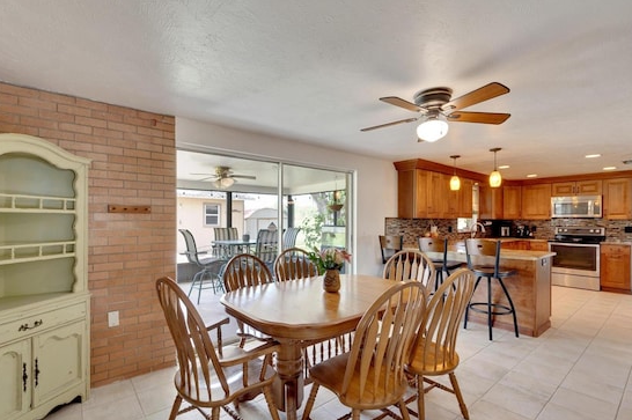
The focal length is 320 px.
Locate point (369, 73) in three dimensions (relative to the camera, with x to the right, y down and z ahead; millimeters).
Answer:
(335, -855, 2074)

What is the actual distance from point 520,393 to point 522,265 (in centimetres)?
165

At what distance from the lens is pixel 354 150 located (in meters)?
4.38

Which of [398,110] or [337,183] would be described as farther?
[337,183]

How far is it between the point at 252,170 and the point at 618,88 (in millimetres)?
3249

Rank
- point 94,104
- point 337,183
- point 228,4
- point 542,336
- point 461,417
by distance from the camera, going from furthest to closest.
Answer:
point 337,183, point 542,336, point 94,104, point 461,417, point 228,4

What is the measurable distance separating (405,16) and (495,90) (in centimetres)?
71

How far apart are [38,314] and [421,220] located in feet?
17.4

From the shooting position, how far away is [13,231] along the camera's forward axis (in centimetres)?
215

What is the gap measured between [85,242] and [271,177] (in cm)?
210

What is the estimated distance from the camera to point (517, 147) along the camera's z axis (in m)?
4.14

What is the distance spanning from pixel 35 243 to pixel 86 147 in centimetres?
79

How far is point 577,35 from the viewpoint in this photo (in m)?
1.67

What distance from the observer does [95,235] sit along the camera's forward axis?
2.48 metres

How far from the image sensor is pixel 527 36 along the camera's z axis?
1.67m

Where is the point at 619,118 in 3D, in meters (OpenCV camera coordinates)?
(2.73, -0.82, 3.01)

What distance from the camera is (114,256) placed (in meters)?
2.55

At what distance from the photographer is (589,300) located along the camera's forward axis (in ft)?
16.7

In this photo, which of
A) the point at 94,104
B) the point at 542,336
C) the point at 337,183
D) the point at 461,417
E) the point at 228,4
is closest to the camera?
the point at 228,4

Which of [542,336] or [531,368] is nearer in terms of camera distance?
[531,368]

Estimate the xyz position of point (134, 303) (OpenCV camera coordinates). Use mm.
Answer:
(-1532, 794, 2645)

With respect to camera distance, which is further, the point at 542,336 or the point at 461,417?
the point at 542,336

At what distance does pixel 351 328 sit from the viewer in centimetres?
179
